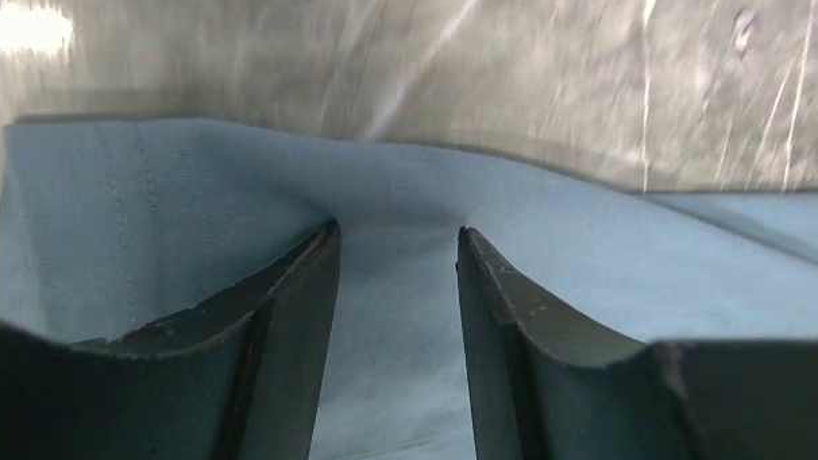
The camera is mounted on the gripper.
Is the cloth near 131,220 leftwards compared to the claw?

Yes.

